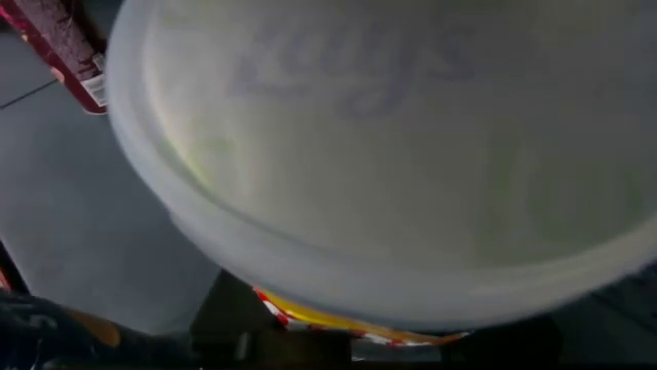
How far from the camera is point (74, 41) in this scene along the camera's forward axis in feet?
1.035

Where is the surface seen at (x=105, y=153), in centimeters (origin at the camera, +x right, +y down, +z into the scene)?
(-23.3, -3.4, 35.3)

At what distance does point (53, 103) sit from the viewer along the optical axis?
410 millimetres

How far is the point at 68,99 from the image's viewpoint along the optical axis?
1.352 ft

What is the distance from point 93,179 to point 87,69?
0.365 ft

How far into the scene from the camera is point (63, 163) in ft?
1.138

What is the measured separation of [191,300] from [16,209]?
0.206 m

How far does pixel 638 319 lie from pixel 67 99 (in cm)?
59.6

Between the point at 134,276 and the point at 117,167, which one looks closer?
the point at 134,276

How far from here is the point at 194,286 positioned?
26.1 cm

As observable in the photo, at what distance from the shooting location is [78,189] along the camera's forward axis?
0.326 meters

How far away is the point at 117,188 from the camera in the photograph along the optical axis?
324 mm

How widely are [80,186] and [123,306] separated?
14.5 cm

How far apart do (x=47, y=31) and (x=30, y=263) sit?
204 mm

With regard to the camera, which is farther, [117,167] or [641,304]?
[117,167]

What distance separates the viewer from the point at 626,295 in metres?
0.226

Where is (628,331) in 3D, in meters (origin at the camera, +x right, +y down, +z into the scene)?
(0.207, 0.099, 0.231)

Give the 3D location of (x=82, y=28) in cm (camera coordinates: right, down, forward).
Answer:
(-22.8, -14.8, 31.4)

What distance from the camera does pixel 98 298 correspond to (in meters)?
0.260
